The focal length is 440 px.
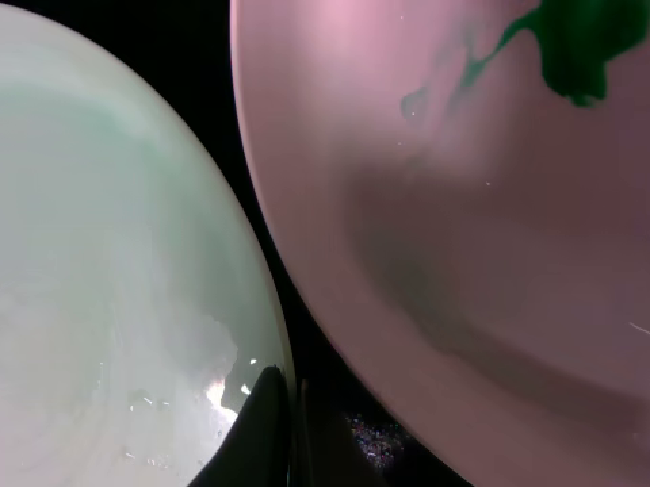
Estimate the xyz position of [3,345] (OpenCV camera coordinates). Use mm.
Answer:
(-85, 27, 108)

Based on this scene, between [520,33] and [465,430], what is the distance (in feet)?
0.24

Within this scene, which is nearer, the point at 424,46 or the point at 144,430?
the point at 424,46

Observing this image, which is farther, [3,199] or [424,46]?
[3,199]

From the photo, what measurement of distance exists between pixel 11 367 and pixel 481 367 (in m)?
0.12

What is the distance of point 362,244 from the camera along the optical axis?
0.291ft

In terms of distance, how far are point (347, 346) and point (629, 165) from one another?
59 millimetres

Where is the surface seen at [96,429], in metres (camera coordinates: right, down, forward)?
(-0.058, 0.047, 0.106)

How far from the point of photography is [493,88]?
83 mm

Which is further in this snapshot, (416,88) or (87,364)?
(87,364)

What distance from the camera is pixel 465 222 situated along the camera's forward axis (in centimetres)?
8.8

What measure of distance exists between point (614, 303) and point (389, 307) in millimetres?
40

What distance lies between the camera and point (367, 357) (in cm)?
8.7

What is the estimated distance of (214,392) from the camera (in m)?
0.10

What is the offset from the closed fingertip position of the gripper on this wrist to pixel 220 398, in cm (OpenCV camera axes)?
(-1.5, 0.2, 0.6)

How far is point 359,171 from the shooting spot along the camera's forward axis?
87 mm

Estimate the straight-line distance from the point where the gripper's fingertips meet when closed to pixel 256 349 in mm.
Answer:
13

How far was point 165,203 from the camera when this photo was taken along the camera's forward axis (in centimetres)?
9.8

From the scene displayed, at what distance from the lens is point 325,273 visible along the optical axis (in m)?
0.09

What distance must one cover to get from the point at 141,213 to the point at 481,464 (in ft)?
0.29

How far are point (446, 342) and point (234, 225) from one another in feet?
0.17

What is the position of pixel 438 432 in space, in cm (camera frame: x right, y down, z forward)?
(2.1, 3.6, 8.5)

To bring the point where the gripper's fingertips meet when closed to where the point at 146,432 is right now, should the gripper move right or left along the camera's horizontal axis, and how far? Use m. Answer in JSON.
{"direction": "left", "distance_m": 0.034}

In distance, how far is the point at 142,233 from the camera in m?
0.10
